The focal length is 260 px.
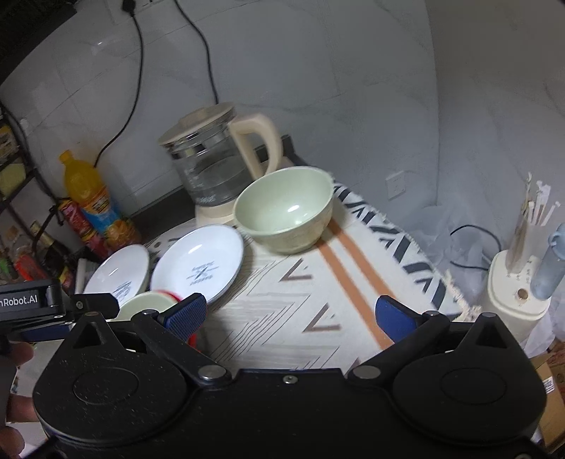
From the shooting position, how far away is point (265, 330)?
307 millimetres

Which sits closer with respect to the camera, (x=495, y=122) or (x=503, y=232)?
(x=495, y=122)

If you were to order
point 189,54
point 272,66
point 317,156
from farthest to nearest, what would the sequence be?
point 317,156 → point 272,66 → point 189,54

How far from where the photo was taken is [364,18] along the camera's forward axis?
0.480 m

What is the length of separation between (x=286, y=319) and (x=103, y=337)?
267 mm

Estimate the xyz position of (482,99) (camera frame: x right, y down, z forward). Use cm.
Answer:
(55.3, -38.3, 53.2)

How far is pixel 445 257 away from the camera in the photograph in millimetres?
806

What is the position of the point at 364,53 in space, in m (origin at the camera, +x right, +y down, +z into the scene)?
(0.190, -0.462, 0.542)

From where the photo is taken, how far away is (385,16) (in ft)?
1.596

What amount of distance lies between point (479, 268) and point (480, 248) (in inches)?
3.07

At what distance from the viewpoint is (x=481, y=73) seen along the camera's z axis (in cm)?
47.9

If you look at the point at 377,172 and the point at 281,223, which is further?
the point at 377,172

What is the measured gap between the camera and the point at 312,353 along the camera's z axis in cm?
27.2

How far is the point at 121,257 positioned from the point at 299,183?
400mm

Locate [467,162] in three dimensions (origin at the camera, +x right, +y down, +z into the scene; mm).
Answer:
(602, -240, 727)

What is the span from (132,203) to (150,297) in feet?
1.260

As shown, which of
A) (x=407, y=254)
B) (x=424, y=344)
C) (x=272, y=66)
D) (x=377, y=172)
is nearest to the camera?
(x=424, y=344)

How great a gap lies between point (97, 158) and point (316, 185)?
47.9 centimetres

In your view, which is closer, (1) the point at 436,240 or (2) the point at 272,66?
(2) the point at 272,66

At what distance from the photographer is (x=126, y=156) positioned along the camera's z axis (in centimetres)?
48.9

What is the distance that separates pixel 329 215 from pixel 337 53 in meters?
0.448

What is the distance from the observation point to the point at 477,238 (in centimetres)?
78.8

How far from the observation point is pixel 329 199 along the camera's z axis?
33.4 centimetres
